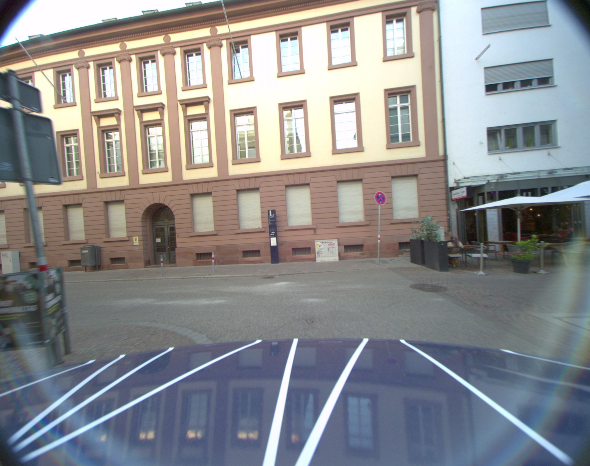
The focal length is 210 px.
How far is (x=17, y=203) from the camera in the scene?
250 centimetres

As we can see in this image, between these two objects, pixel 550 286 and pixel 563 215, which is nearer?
pixel 550 286

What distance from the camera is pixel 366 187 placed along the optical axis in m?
10.4

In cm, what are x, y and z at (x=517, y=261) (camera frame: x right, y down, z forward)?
(666, 78, 623)

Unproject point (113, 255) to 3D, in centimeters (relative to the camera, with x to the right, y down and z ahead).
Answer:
(-1062, 119, 1203)

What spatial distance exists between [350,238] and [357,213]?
1.35m

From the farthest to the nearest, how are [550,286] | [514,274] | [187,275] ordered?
[187,275] > [514,274] > [550,286]

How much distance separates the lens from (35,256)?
12.7 metres

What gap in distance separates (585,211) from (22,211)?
58.9 feet

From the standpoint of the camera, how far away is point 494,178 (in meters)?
9.78

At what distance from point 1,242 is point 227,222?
15.2 m

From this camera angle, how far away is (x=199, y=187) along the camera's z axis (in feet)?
37.4

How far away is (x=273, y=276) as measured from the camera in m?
8.72

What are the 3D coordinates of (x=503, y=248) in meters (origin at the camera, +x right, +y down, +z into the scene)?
(8.04, 0.51, 8.05)

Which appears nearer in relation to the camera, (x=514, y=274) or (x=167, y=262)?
(x=514, y=274)

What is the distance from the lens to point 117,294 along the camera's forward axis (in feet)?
23.7

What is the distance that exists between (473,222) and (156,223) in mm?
18990

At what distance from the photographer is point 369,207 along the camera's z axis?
10.5 meters

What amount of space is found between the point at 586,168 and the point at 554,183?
1.31 metres

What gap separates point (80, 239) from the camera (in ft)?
41.2

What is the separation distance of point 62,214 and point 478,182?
75.0ft

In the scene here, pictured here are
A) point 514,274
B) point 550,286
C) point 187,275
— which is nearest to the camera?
point 550,286

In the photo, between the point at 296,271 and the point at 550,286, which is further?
the point at 296,271
